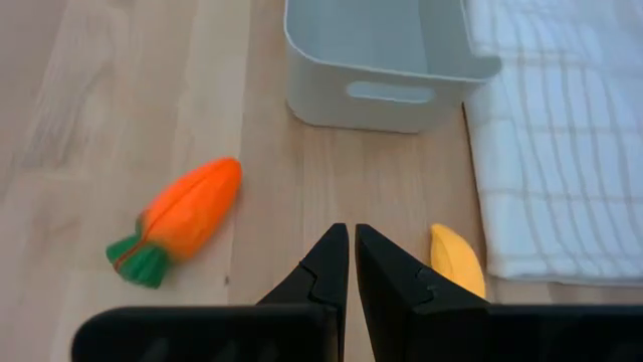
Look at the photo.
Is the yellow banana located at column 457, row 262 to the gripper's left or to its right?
In this image, the yellow banana located at column 457, row 262 sits on the gripper's right.
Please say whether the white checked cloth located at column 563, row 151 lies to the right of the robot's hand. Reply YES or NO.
YES
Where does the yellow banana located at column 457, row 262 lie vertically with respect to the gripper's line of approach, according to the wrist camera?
From the hand camera's perspective, the yellow banana located at column 457, row 262 is offset from the gripper centerline by 6 centimetres down.
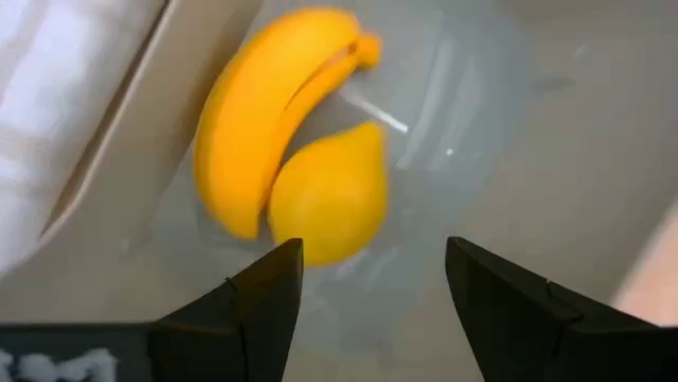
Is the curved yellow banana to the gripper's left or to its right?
In this image, the curved yellow banana sits on the gripper's left.
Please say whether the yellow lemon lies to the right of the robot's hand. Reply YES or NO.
NO
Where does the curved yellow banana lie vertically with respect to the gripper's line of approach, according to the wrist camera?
From the hand camera's perspective, the curved yellow banana is offset from the gripper centerline by 4 centimetres up.
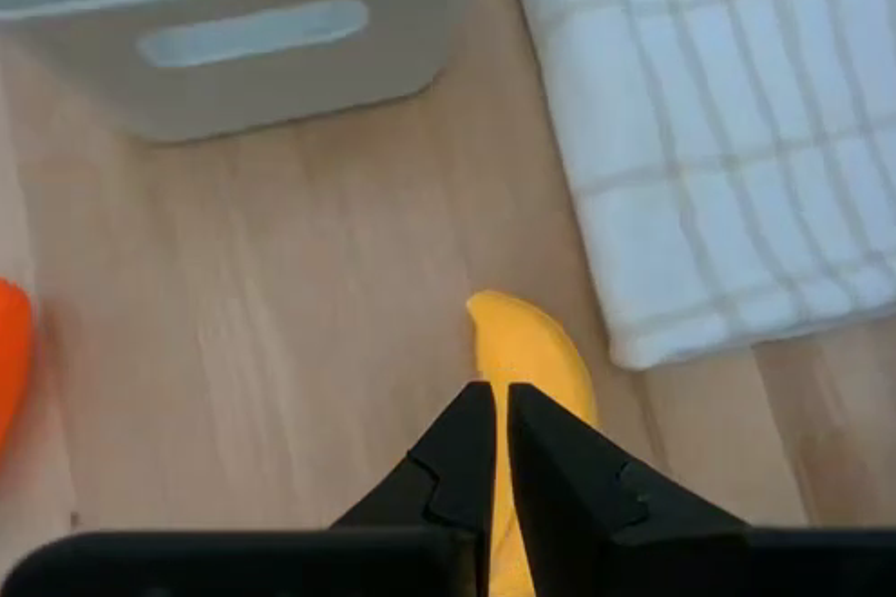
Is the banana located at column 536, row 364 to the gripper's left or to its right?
In this image, the banana located at column 536, row 364 sits on the gripper's right.
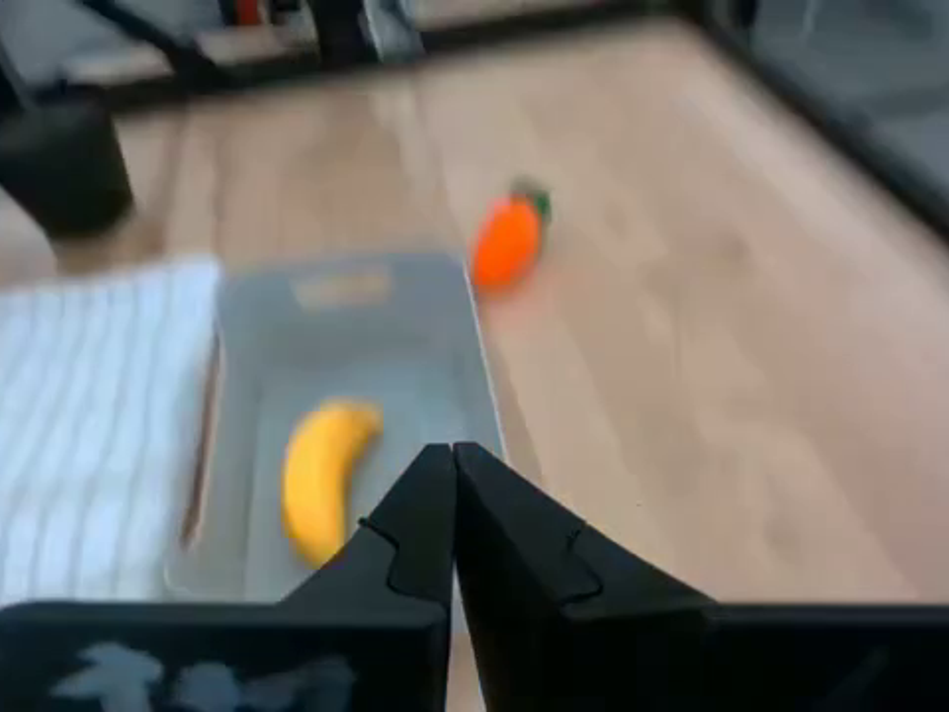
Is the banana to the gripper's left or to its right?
In this image, the banana sits on the gripper's left.
